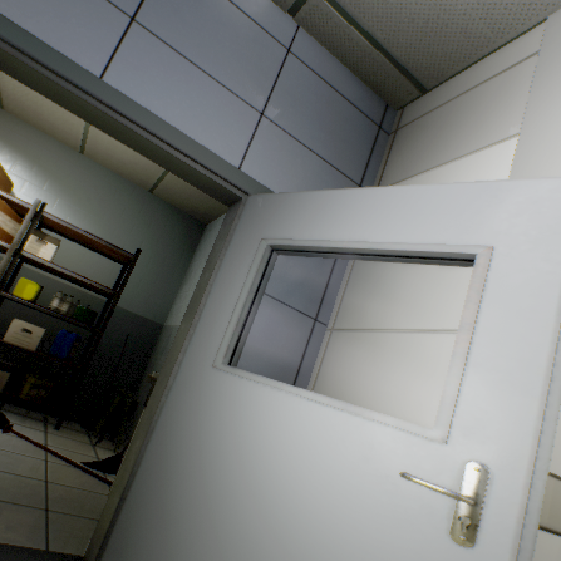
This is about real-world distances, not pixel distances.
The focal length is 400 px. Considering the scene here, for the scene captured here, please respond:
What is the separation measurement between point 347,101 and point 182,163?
1.29 meters

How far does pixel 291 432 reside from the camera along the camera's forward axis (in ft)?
4.85

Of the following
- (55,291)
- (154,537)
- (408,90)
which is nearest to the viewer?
(154,537)

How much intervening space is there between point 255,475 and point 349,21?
8.43ft

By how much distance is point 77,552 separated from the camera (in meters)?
1.92

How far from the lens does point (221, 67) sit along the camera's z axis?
92.0 inches

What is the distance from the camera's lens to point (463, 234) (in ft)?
4.93

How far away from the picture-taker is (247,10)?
2.47 meters

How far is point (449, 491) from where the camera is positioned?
1093mm

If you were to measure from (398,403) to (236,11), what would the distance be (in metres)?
2.33

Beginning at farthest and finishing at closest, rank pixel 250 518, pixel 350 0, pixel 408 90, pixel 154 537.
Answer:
pixel 408 90 > pixel 350 0 > pixel 154 537 > pixel 250 518

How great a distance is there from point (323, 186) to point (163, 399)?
162 centimetres

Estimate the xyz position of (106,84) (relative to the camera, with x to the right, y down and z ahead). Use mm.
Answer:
(-852, -942, 1957)

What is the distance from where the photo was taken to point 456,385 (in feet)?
4.17

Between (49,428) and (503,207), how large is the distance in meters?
4.65

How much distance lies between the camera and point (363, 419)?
137 centimetres

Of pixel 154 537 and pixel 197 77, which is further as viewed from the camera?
pixel 197 77

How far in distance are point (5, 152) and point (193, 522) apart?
5.26 m

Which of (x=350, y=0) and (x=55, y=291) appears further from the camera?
(x=55, y=291)

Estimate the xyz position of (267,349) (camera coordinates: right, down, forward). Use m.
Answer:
(-0.08, 0.41, 2.31)

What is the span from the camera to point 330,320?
8.34ft

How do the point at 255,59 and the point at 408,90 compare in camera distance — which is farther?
the point at 408,90

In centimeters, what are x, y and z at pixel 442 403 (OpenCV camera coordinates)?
(50, 39, 127)
